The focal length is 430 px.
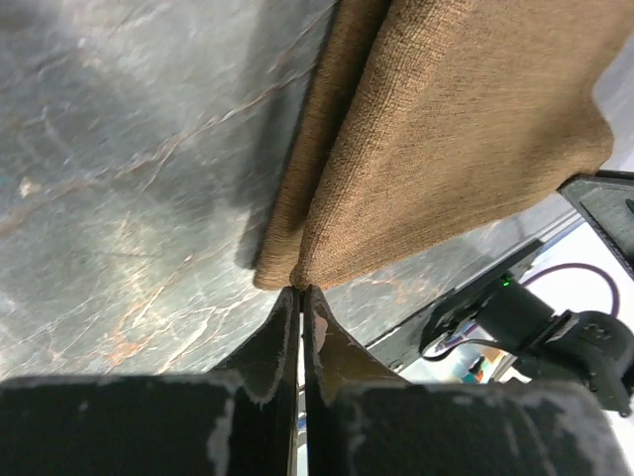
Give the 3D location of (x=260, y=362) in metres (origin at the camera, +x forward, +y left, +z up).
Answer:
(0.081, 0.011, -0.024)

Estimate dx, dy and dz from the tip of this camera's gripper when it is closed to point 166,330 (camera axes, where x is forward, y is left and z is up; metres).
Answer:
(0.011, 0.051, -0.016)

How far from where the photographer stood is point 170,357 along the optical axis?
0.17 meters

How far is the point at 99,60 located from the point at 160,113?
1.9 cm

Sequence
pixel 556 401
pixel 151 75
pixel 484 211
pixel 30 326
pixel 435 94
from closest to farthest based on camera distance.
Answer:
pixel 556 401 < pixel 151 75 < pixel 30 326 < pixel 435 94 < pixel 484 211

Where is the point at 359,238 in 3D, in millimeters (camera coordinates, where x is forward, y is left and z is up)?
(195, -19, 0)

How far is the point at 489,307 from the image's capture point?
44.5 centimetres

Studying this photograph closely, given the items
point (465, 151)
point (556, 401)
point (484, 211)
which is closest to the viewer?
point (556, 401)

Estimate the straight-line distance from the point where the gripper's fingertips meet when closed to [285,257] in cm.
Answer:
2.1

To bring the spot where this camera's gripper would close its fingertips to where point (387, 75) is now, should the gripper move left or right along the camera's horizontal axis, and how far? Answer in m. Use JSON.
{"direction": "right", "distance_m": 0.027}

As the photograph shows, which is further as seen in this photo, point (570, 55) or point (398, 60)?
point (570, 55)

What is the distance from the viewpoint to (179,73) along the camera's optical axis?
3.97 inches

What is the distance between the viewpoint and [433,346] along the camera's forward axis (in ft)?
1.39

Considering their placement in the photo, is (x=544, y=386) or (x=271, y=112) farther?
(x=271, y=112)

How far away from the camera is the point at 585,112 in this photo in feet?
0.94

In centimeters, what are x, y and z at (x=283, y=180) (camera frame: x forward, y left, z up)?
(14.9, 1.2, 2.0)

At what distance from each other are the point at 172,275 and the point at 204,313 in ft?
0.10

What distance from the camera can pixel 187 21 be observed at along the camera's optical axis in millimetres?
95

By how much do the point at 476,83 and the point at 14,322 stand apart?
0.19 metres

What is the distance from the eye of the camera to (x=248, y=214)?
0.487ft

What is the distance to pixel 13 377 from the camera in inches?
5.08

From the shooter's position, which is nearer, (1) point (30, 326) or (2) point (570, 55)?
(1) point (30, 326)

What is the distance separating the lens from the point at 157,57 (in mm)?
95

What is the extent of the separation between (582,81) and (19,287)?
0.31 m

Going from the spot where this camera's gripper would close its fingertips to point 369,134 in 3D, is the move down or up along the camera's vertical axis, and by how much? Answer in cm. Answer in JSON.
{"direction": "up", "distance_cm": 5.2}

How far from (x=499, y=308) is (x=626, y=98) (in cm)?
21.9
